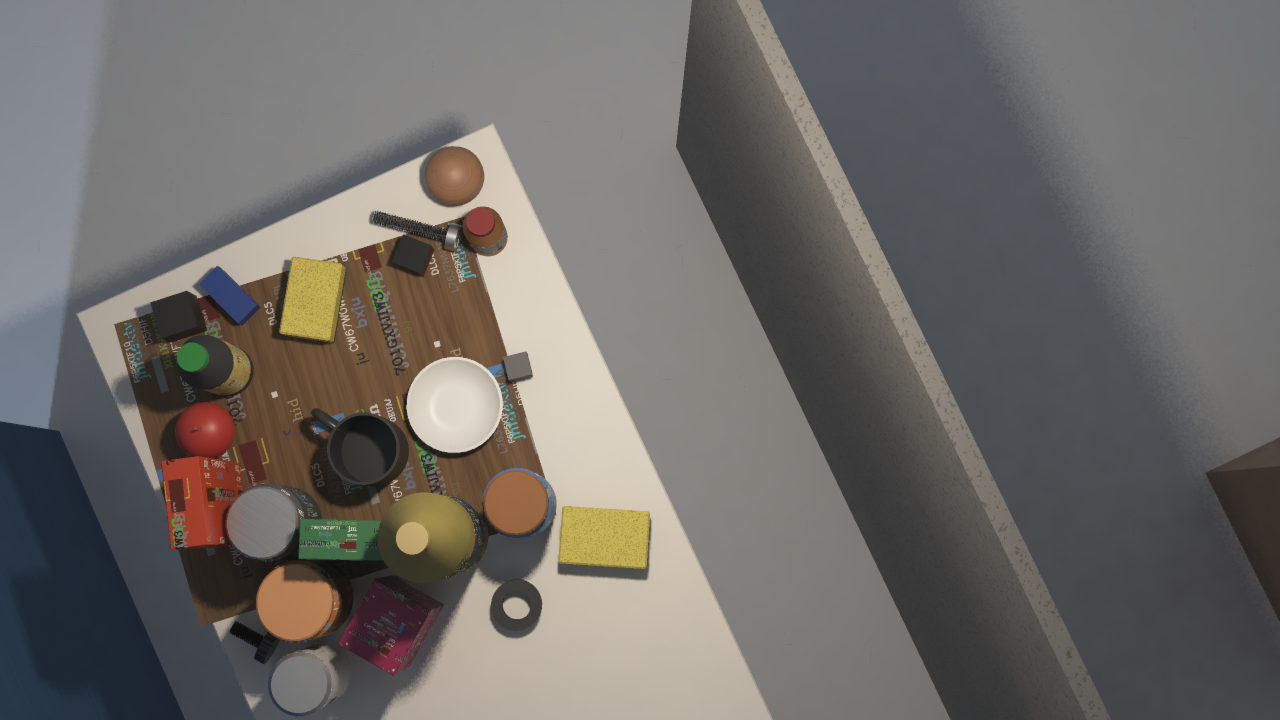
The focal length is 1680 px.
(1) farther from camera: the block located at [413, 255] or the surface at [1038, 25]?
Solution: surface at [1038, 25]
(2) Let me know the depth of the surface at [174, 578]. Give it in m. A rough figure will do. Number only.
Solution: 2.5
(3) How far away does the box located at [391, 624] sit from the point where this was shot in m? A rough figure will do. Number only.
Solution: 1.7
